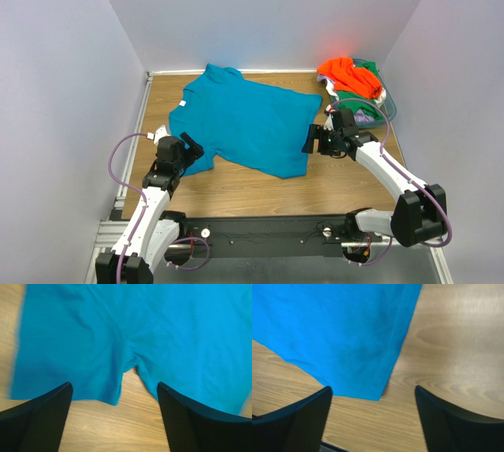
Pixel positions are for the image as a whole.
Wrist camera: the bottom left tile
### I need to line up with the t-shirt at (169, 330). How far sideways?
101 mm right

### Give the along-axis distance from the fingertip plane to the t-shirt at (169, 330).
~171 mm

